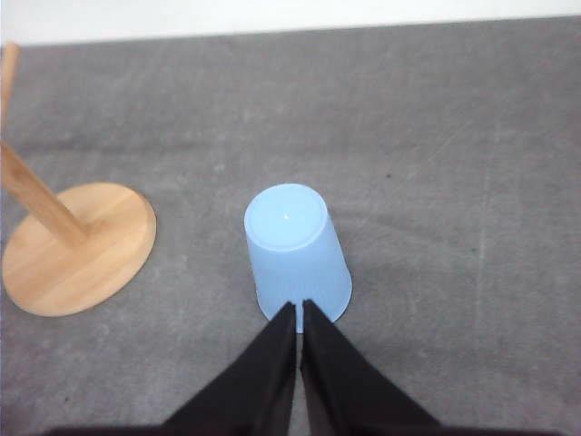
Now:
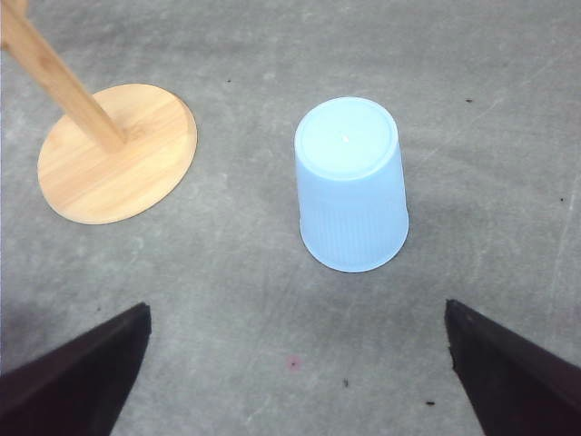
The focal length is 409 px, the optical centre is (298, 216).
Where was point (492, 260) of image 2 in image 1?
[424, 307]
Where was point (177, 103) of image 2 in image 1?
[136, 197]
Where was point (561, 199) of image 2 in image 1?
[473, 250]
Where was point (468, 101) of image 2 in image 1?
[388, 176]
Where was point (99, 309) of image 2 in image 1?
[67, 399]
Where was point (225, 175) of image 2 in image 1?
[185, 257]
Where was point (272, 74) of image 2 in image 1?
[222, 166]
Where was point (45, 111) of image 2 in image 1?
[8, 214]
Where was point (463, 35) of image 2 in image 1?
[378, 125]
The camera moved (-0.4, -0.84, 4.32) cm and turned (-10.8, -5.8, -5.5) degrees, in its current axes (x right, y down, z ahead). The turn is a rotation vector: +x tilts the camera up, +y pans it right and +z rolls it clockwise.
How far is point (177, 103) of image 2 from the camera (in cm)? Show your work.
In image 1: (136, 197)
Lens distortion: small
Without the rotation = (136, 197) rotated by (10.8, 5.8, 5.5) degrees = (184, 107)
Parallax in x = 184 - 177 = 7 px, too small to triangulate
Depth ~ 38.9 cm
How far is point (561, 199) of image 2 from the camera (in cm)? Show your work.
In image 1: (473, 250)
Lens distortion: small
Without the rotation = (473, 250) rotated by (10.8, 5.8, 5.5) degrees = (523, 192)
Parallax in x = 523 - 561 = -38 px
Pixels from centre = 523 - 298 = 225 px
Depth = (focal length * move right - pixels from centre * move ahead) / parallax = (409 * (-0.4) - 225 * 4.32) / (-38) = (-163.6 - 972) / (-38) = -1135.6 / (-38) = 29.9 cm
